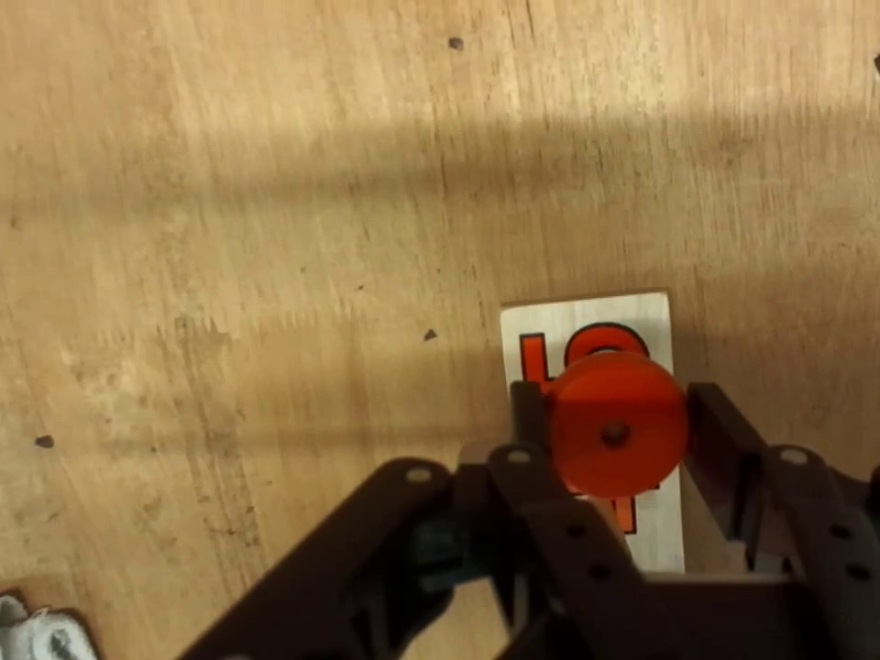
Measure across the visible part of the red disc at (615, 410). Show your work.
Real size ~ 3.6 cm
Edge pixels: (608, 352), (627, 498)
Size in the image = sqrt((627 - 608)**2 + (498 - 352)**2) = 147 px
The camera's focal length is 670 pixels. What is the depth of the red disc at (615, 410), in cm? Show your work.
Depth = focal length * real size / size in the image = 670 * 3.6 / 147 = 16.4 cm
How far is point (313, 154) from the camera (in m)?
0.215
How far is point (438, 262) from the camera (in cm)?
22.1
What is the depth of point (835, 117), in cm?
20.8
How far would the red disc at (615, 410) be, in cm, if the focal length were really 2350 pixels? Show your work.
Depth = focal length * real size / size in the image = 2350 * 3.6 / 147 = 57.6 cm
